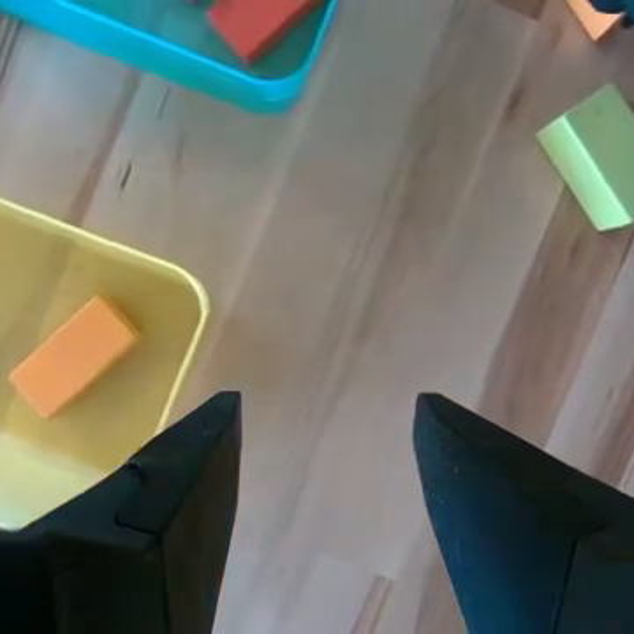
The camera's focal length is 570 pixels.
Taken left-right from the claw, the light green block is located fourteen centimetres to the right.
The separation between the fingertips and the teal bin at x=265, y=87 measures seventeen centimetres.
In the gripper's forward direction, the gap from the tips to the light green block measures eighteen centimetres.
